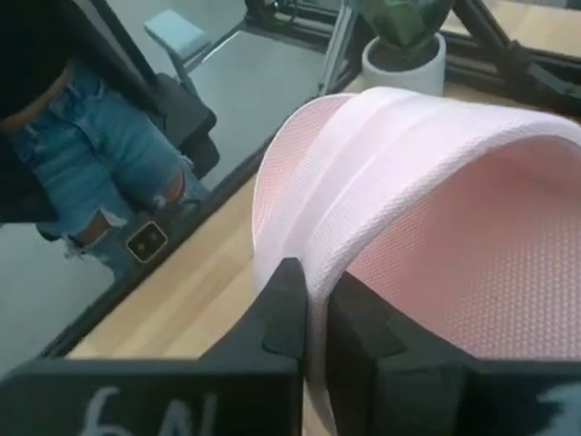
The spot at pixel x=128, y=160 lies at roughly 848 millimeters from the camera.
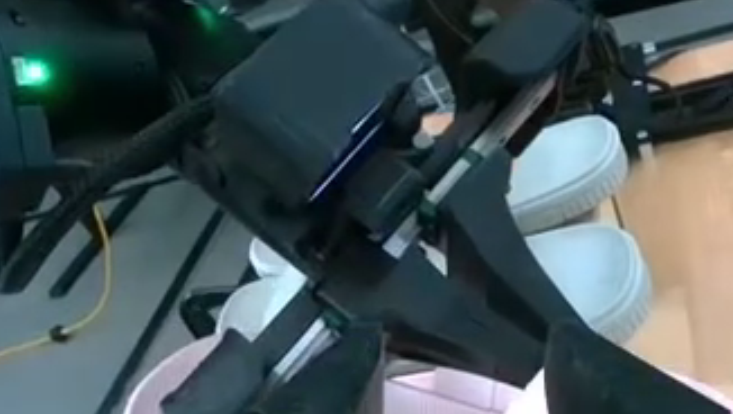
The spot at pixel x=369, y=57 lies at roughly 183 millimeters from the camera.
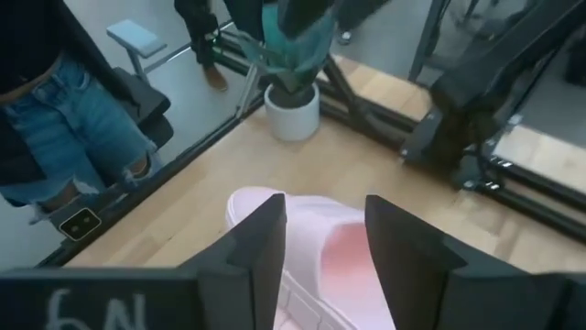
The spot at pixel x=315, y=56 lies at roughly 429 millimeters from the camera.
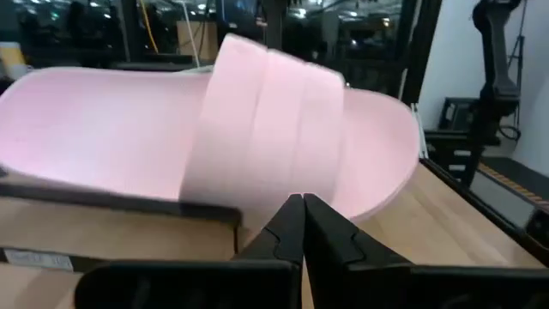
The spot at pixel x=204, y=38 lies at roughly 1167 millimeters from the camera.
